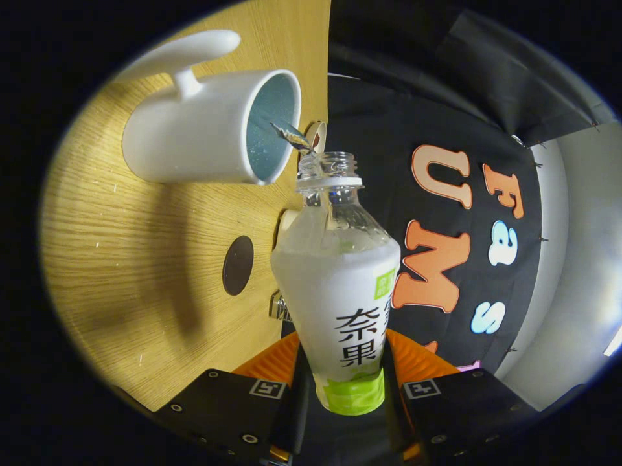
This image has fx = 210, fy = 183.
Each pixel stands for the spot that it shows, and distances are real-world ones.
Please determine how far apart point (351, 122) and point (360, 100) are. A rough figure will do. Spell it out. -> fifteen centimetres
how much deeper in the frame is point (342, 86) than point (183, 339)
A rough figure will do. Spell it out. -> fifty-one centimetres
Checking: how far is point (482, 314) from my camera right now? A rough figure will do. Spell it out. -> fifty-nine centimetres
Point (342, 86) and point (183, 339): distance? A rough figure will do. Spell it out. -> one hundred three centimetres
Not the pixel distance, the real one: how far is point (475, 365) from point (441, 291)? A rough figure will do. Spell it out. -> fifty-eight centimetres
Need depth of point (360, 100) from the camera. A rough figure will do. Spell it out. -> sixty-nine centimetres
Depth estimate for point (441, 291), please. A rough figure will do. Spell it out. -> sixty centimetres
